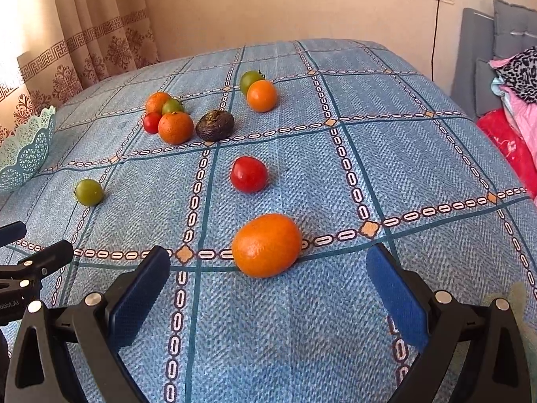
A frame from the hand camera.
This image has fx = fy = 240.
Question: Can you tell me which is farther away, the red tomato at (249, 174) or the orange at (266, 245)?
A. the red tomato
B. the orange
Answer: A. the red tomato

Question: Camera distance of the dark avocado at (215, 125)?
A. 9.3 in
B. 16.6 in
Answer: A. 9.3 in

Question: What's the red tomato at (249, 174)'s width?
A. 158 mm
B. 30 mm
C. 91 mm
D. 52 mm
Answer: B. 30 mm

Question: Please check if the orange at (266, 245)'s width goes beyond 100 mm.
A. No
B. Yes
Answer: A. No

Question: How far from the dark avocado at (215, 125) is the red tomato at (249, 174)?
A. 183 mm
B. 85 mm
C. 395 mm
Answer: B. 85 mm

